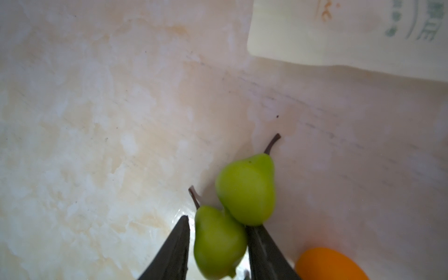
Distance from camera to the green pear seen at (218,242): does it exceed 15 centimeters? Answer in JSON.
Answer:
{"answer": false}
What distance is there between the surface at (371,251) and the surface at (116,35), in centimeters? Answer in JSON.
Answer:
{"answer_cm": 20.9}
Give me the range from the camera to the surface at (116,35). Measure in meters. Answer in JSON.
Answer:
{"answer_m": 0.122}
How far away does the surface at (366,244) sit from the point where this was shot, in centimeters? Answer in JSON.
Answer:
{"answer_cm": 8.3}
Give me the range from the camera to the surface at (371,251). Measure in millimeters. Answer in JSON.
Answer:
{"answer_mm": 82}
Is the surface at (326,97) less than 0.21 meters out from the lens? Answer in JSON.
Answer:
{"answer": true}
